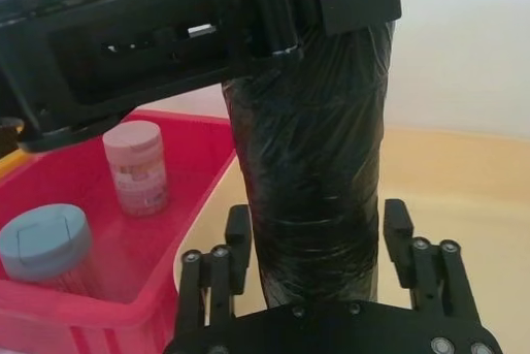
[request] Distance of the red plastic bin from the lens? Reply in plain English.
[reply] I'd say 9 inches.
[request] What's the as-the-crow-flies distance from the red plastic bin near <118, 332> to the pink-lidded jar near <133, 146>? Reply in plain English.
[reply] Close to 6 inches.
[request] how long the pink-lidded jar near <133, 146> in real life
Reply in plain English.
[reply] Around 4 inches, longest side.
